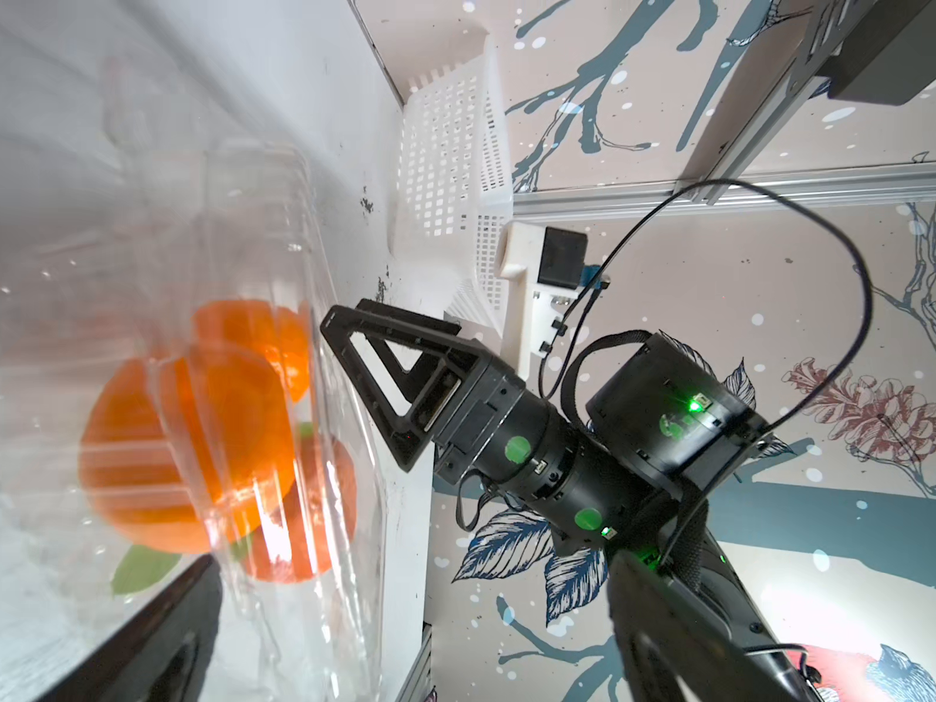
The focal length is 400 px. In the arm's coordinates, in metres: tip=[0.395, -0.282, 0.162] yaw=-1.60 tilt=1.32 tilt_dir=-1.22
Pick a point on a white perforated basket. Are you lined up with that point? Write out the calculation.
White perforated basket: pixel (456, 184)
Going straight down, the gripper lands at: (3, 492)
Offset right in the picture ≈ 0.331 m
Offset up in the picture ≈ 0.173 m
Picture right, in the arm's axes = (cos(yaw), sin(yaw)) = (cos(-1.60), sin(-1.60)) = (-0.029, -1.000)
Picture up, in the arm's axes = (-sin(yaw), cos(yaw)) = (1.000, -0.029)
Move = offset right * picture right + offset up * picture up = 0.331 * (-0.029, -1.000) + 0.173 * (1.000, -0.029) = (0.163, -0.336) m
Target = tip + move = (0.395, -0.282) + (0.163, -0.336) = (0.558, -0.618) m
Length of the move = sqrt(0.163^2 + (-0.336)^2) = 0.373 m
Lined up (within 0.02 m)? 0.373 >= 0.02, so no
